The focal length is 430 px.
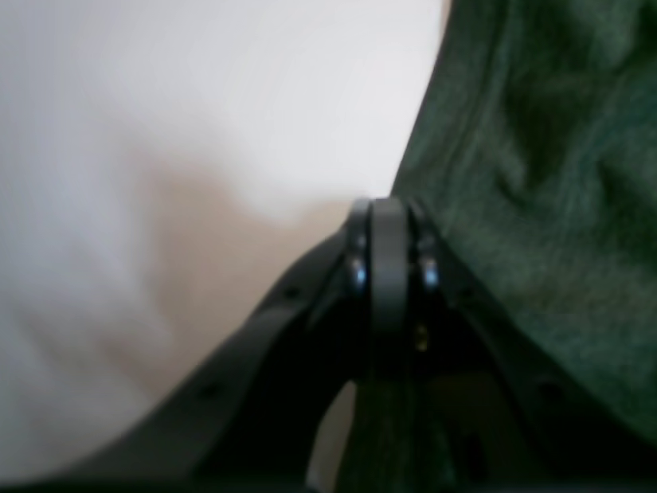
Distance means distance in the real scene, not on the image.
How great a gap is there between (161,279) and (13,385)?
11.1 cm

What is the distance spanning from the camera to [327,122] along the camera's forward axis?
6.64 inches

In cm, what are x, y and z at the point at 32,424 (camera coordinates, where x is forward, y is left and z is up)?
(23.9, 14.9, -9.1)

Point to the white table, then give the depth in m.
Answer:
[145,117], 0.203 m

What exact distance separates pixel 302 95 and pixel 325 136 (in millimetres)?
19

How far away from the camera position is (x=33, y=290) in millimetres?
236

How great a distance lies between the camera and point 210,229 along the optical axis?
19.1 centimetres

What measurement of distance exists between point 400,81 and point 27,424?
248mm

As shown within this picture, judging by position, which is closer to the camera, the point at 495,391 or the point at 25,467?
the point at 495,391

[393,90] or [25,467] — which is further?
[25,467]

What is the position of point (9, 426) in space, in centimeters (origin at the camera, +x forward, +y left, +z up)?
(24.5, 16.3, -9.3)

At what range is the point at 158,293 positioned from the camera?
0.205m

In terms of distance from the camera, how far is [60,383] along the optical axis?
23.1 cm

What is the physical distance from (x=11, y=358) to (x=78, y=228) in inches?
3.21

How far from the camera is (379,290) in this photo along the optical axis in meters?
0.097

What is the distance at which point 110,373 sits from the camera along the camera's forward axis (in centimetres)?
21.8

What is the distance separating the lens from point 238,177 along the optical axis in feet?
0.607

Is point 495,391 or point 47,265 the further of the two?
point 47,265
